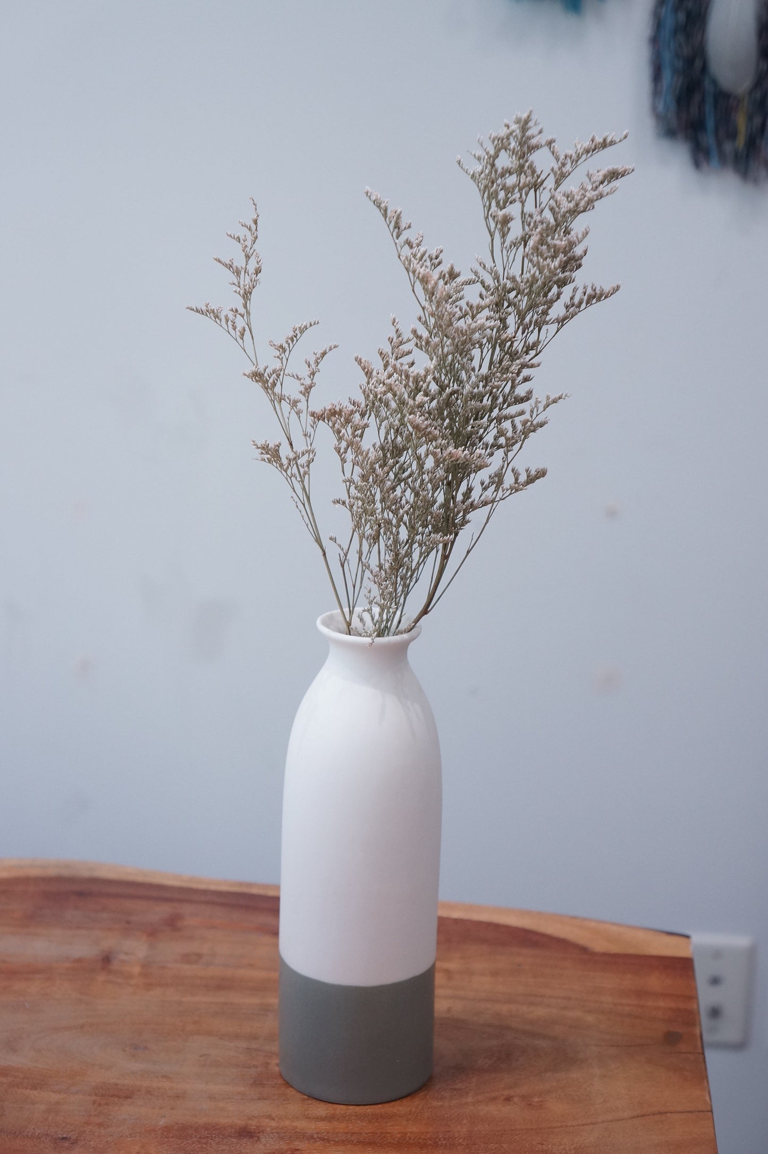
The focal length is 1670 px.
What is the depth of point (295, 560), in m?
1.505
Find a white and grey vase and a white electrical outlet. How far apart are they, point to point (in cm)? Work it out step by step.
White and grey vase: pixel (359, 875), depth ≈ 99.2 cm
White electrical outlet: pixel (723, 985), depth ≈ 160.4 cm
Offset in the image plane ≈ 40.4 cm
Depth offset = 160.4 - 99.2 = 61.2 cm
Straight-line distance = √(offset in the image plane² + depth offset²) = √(40.4² + 61.2²) = 73.3 cm
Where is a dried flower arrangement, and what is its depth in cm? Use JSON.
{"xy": [436, 380], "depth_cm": 95.7}
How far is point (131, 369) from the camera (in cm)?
147.7
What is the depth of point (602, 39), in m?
1.387
